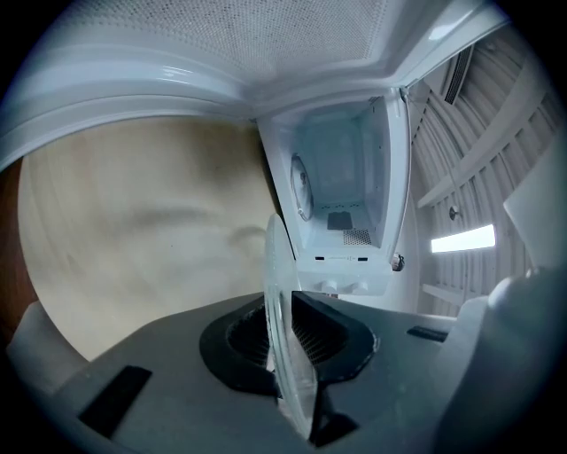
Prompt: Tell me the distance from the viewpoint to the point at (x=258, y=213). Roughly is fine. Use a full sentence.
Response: Measured from the camera, the point at (x=258, y=213) is 24 centimetres away.

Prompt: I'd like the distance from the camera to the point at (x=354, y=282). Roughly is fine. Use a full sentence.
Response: In camera coordinates, the point at (x=354, y=282) has a depth of 29 centimetres.

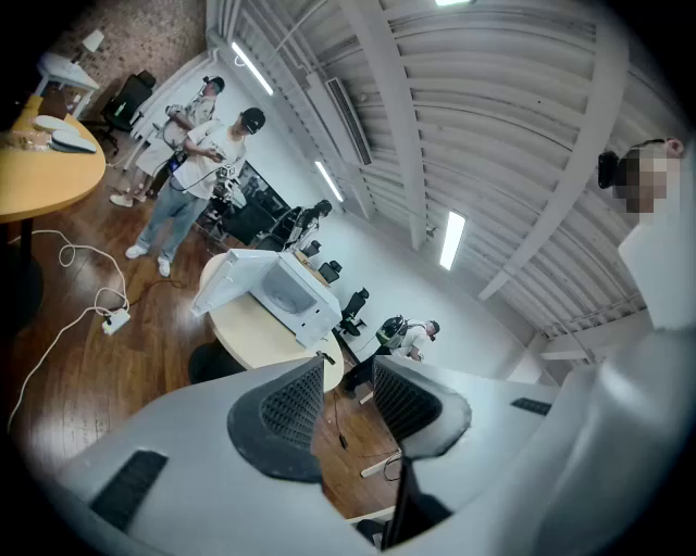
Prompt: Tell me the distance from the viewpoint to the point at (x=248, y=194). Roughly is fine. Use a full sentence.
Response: Measured from the camera, the point at (x=248, y=194) is 333 centimetres away.

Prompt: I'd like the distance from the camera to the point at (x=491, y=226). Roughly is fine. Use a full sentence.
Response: In camera coordinates, the point at (x=491, y=226) has a depth of 174 centimetres.

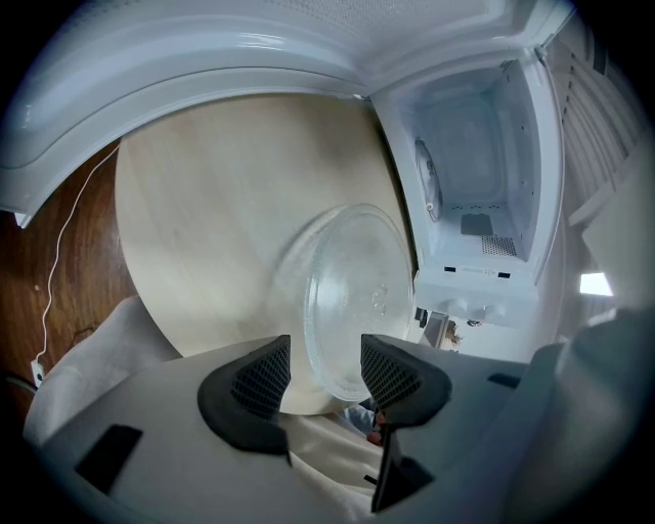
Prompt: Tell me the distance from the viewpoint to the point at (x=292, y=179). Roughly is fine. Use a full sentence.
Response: Measured from the camera, the point at (x=292, y=179) is 12 centimetres away.

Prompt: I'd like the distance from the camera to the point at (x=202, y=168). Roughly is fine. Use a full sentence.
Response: In camera coordinates, the point at (x=202, y=168) has a depth of 8 centimetres.

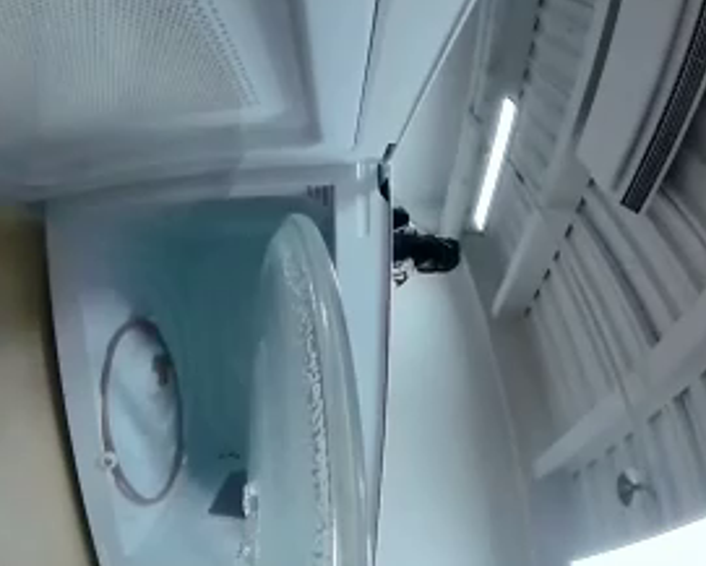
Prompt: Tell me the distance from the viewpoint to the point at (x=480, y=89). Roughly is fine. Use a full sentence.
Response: Measured from the camera, the point at (x=480, y=89) is 364 centimetres away.

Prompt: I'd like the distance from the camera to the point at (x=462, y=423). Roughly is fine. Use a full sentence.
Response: In camera coordinates, the point at (x=462, y=423) has a depth of 319 centimetres.

